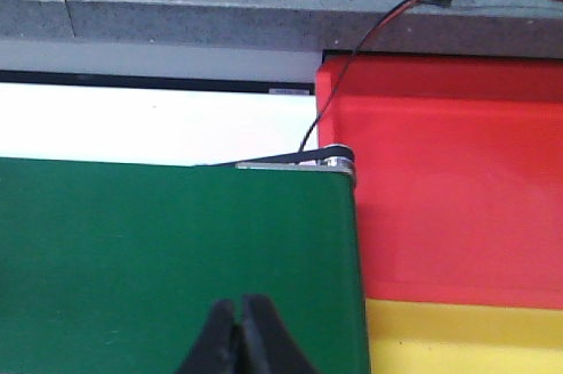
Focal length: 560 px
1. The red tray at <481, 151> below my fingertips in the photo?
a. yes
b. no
b. no
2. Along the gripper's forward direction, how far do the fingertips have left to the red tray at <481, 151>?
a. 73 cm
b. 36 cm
b. 36 cm
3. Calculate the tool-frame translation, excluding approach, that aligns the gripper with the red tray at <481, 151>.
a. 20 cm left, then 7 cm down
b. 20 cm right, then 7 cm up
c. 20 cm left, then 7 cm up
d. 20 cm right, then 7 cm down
d. 20 cm right, then 7 cm down
